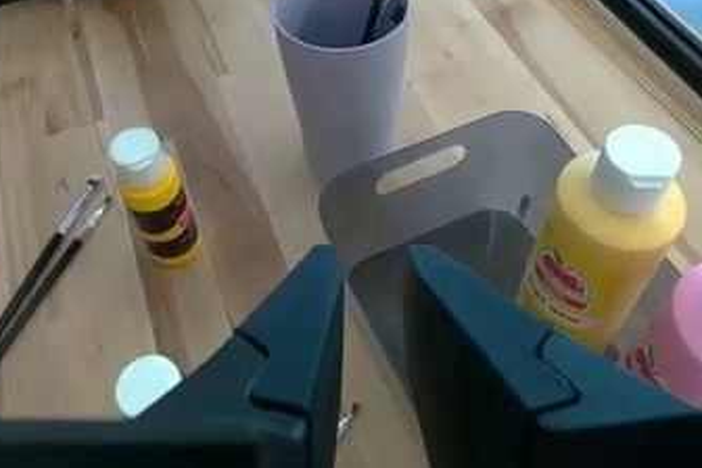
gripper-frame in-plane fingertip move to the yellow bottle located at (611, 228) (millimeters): 100 to the right / 60 down
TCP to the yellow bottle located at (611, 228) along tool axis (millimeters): 132
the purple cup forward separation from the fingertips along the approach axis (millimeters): 253
